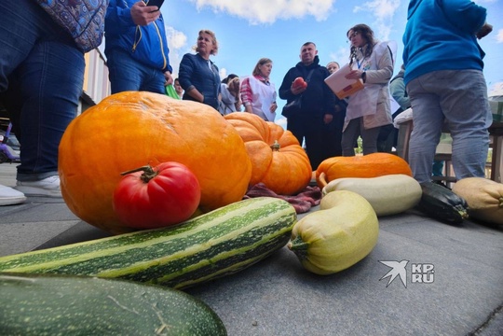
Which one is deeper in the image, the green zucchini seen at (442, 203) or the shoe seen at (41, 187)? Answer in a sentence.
The shoe is further.
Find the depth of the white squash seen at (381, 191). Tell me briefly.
Roughly 107.5 centimetres.
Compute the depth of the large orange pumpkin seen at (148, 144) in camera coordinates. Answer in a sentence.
It's about 66.2 centimetres away.
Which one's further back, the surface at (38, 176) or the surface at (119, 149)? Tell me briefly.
Looks like the surface at (38, 176).
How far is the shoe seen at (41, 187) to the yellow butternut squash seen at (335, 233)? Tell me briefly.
About 125.0 centimetres apart.
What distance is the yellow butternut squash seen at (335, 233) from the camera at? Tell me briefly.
62.6 centimetres, roughly.
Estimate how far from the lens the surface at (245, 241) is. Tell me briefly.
Roughly 62.0 centimetres from the viewpoint.
